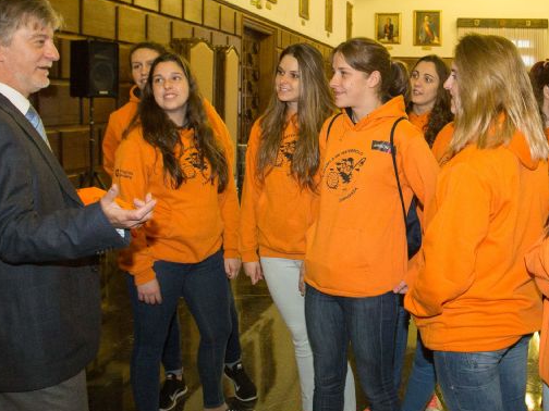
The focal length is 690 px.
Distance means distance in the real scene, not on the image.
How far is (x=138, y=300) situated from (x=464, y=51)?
5.42ft

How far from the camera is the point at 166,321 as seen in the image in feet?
9.48

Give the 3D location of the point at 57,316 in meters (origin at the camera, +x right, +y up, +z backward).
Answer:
(-0.58, -0.30, -1.81)

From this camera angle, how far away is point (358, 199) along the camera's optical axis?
93.0 inches

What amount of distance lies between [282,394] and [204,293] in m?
0.97

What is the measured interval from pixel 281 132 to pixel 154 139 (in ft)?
1.83

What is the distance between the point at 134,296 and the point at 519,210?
5.37ft

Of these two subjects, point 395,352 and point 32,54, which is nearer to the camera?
point 32,54

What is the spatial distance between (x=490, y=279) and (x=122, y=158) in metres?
1.59

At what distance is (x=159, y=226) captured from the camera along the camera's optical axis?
2.89 m

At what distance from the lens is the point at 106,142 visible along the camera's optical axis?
16.2 feet

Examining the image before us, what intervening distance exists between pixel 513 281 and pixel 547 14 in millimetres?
21351

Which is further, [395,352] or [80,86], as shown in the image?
[80,86]

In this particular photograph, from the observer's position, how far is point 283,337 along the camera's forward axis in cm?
461

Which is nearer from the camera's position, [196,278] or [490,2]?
[196,278]

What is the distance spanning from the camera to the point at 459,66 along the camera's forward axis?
2.03 m

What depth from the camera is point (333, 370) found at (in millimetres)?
2473

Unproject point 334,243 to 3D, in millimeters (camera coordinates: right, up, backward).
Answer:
(209, -131, -2382)

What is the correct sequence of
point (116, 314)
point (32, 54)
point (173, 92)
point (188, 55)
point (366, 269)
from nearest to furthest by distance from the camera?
point (32, 54) < point (366, 269) < point (173, 92) < point (116, 314) < point (188, 55)

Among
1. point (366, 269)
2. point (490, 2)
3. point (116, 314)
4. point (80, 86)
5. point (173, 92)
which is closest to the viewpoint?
point (366, 269)

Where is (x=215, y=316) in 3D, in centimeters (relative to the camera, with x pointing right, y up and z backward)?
(-26, -50, -304)

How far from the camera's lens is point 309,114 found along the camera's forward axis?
9.82 ft

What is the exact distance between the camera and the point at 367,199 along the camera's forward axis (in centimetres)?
236
